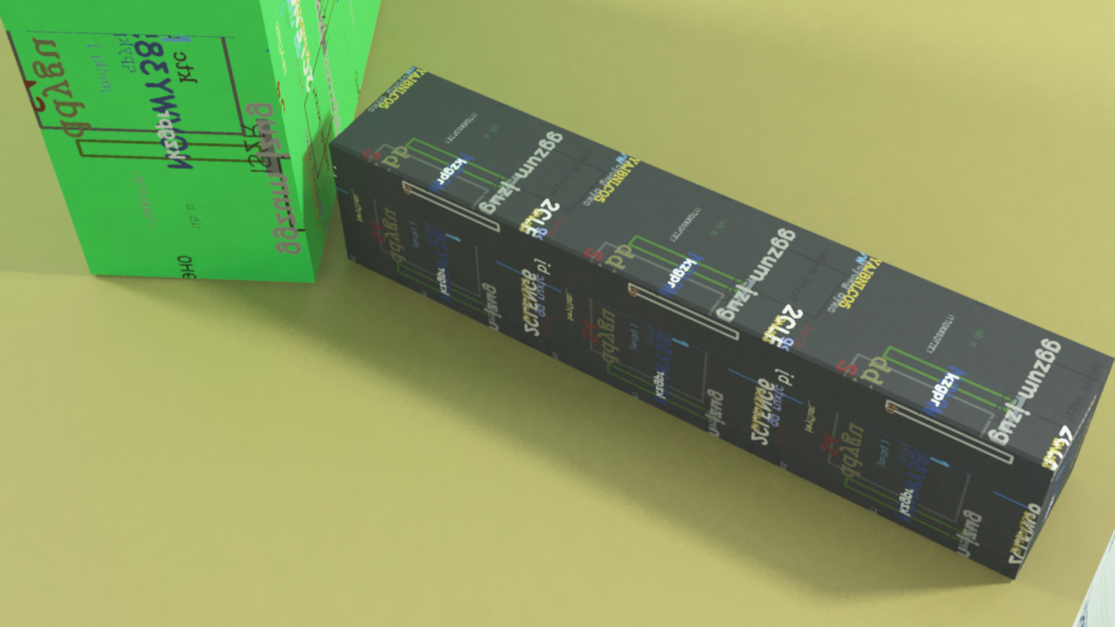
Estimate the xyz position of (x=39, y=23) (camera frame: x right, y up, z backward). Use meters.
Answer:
(-0.122, 0.068, -0.372)

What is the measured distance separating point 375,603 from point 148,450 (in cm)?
7.6

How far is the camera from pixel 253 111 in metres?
0.388

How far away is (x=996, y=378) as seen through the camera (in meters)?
0.351

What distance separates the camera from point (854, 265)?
1.228 ft

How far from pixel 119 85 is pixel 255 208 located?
49mm

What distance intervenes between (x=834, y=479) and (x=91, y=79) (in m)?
0.204

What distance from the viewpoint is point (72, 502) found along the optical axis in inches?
15.25

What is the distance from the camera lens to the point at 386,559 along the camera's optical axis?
0.375 meters

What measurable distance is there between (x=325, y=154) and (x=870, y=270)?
6.22 inches

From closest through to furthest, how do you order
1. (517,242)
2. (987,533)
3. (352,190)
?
(987,533) < (517,242) < (352,190)

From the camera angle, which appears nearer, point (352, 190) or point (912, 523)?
point (912, 523)

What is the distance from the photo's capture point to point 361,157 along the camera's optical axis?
1.323 feet

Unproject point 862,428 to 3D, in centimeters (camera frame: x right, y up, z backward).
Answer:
(7.0, -2.6, -36.1)

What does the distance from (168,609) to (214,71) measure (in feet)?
0.420

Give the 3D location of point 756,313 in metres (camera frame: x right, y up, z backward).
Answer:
(0.046, 0.000, -0.365)

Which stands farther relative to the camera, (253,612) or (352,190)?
(352,190)

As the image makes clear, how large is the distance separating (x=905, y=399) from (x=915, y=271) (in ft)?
0.308

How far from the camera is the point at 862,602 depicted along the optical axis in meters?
0.364

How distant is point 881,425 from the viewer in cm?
35.7

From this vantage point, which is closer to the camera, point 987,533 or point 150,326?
point 987,533

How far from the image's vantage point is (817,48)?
498mm

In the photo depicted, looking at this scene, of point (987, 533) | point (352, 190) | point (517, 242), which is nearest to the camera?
point (987, 533)
